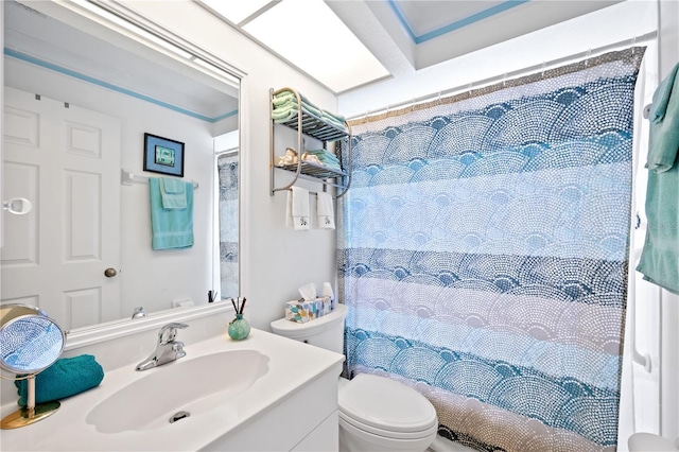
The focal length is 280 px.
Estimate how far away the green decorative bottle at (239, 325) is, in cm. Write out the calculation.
Edges: (238, 314), (238, 340)
True size ≈ 10.5 cm
Size in pixels = 340 - 314 = 26 px
Depth = focal length * true size / size in pixels = 280 * 10.5 / 26 = 113.1 cm
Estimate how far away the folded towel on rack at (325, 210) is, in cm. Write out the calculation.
Edges: (323, 191), (326, 228)
True size ≈ 22.2 cm
Size in pixels = sqrt((326 - 323)^2 + (228 - 191)^2) = 37 px
Depth = focal length * true size / size in pixels = 280 * 22.2 / 37 = 168.0 cm
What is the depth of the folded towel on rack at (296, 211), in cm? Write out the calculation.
Edges: (298, 186), (298, 230)
True size ≈ 22.8 cm
Size in pixels = 230 - 186 = 44 px
Depth = focal length * true size / size in pixels = 280 * 22.8 / 44 = 145.1 cm
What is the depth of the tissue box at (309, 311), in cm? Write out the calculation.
Edges: (285, 313), (332, 307)
True size ≈ 25.2 cm
Size in pixels = sqrt((332 - 285)^2 + (313 - 307)^2) = 47 px
Depth = focal length * true size / size in pixels = 280 * 25.2 / 47 = 150.1 cm
